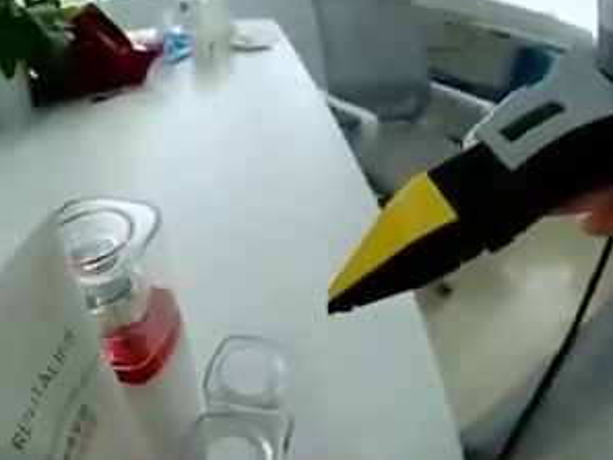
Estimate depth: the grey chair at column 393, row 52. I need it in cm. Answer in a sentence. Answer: The camera is 144.4cm from the grey chair at column 393, row 52.
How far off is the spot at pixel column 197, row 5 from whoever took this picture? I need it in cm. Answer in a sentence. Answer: It's roughly 120.1cm from the lens.
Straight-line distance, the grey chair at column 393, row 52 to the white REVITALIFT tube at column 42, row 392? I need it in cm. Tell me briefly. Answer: approx 156.6cm
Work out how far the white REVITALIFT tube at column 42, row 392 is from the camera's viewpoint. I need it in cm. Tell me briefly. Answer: Roughly 7.7cm.
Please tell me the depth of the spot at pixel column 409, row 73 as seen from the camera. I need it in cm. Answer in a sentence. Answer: It's 149.7cm away.
